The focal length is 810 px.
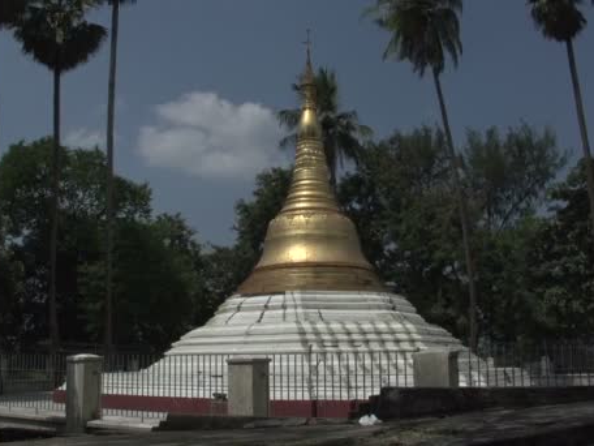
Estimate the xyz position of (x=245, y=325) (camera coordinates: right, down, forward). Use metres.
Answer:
(-1.22, 2.42, 19.26)

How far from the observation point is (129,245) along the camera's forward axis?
37.1m

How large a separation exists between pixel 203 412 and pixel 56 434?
2.73 meters

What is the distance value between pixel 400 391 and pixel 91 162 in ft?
110

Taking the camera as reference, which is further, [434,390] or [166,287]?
[166,287]

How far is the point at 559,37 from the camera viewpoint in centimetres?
2680

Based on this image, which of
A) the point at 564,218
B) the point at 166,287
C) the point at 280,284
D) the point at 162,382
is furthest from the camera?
the point at 166,287

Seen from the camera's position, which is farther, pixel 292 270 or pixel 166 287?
pixel 166 287

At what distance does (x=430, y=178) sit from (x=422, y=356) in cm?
2507

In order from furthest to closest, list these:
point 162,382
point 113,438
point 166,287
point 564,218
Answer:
point 166,287 > point 564,218 > point 162,382 > point 113,438

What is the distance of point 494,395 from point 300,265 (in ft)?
29.7

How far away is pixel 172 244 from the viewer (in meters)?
46.9

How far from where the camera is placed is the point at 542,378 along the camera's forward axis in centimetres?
1507

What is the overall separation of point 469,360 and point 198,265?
31.6 m

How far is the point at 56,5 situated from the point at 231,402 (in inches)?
844

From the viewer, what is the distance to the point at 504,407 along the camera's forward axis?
494 inches

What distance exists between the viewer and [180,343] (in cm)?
2025

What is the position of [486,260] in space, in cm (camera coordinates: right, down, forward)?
(795, 156, 3411)

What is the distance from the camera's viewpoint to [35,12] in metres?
30.3

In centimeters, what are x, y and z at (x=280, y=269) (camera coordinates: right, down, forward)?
(-43, 121, 2128)

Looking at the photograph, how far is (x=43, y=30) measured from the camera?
30173 mm

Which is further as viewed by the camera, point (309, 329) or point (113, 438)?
point (309, 329)

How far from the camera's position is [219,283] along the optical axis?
4431cm
